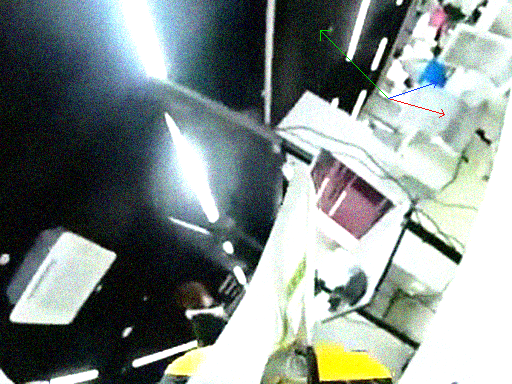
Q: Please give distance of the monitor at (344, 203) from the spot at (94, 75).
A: 184 cm
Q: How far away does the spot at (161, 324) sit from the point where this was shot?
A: 444 cm
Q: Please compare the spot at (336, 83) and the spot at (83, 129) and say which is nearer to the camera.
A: The spot at (83, 129)
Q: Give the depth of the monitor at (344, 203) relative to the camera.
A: 81 cm
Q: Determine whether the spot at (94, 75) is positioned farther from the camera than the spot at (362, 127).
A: No
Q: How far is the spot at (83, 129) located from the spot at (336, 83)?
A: 473 cm
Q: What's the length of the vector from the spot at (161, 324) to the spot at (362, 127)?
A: 424 cm
